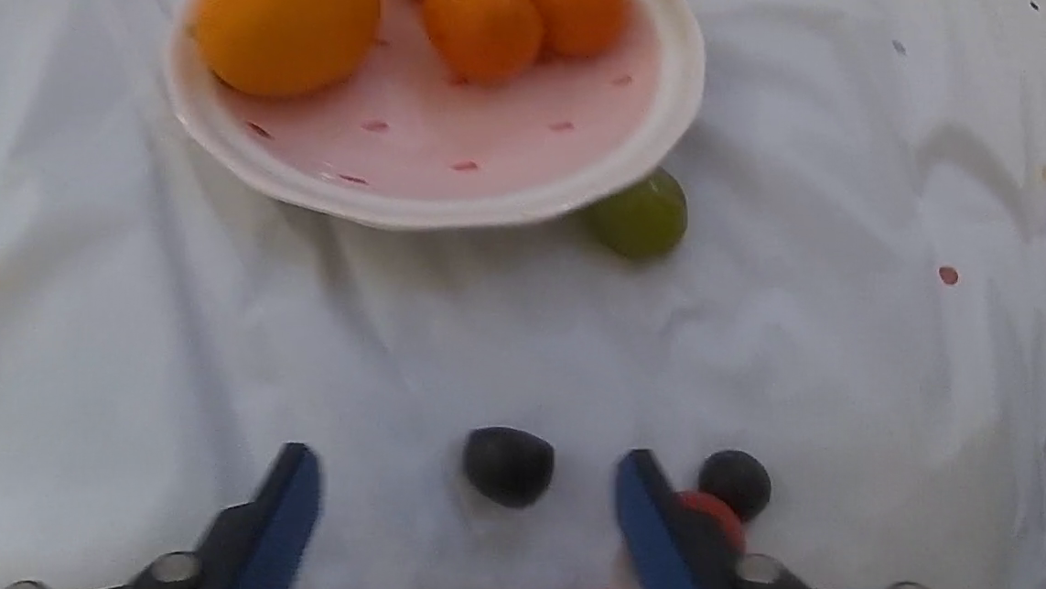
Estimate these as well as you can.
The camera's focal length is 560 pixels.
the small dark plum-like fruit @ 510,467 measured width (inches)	1
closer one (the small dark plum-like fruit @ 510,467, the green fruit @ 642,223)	small dark plum-like fruit
